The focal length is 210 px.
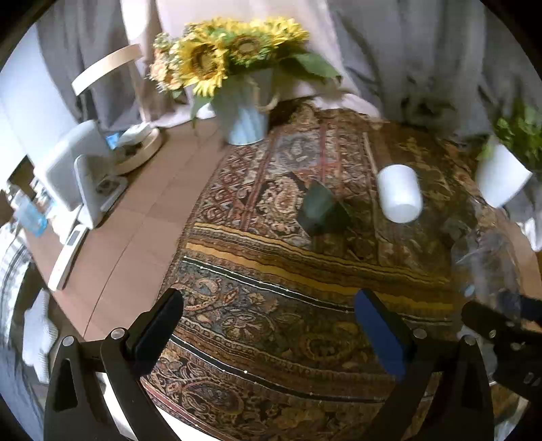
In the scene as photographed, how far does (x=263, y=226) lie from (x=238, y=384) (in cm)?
20.2

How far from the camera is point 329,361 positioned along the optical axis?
18.1cm

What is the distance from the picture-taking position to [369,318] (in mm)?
87

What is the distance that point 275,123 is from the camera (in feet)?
1.493

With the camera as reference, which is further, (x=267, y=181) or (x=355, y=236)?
(x=267, y=181)

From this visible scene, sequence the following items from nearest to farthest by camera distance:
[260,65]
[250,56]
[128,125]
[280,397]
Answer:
[280,397] < [250,56] < [260,65] < [128,125]

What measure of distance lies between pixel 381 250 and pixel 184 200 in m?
0.317

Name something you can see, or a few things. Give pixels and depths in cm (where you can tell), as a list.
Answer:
- sunflower vase (244,115): 34.7 cm
- white plant pot (501,176)
- white cylinder (400,193): 23.6 cm
- cloth (271,305): 22.3 cm

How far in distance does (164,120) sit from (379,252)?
0.663 m

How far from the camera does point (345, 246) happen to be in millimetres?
258

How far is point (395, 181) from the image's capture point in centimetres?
24.3

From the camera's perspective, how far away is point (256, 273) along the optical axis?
24.8 cm

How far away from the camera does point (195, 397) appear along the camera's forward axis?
163 millimetres

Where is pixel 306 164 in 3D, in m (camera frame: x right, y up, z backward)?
(0.067, 0.116, -0.355)

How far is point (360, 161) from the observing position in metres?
0.355

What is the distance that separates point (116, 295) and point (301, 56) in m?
0.519

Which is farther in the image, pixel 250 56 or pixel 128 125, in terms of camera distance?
pixel 128 125

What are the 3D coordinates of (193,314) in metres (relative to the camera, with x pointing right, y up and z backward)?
(-0.089, -0.100, -0.221)
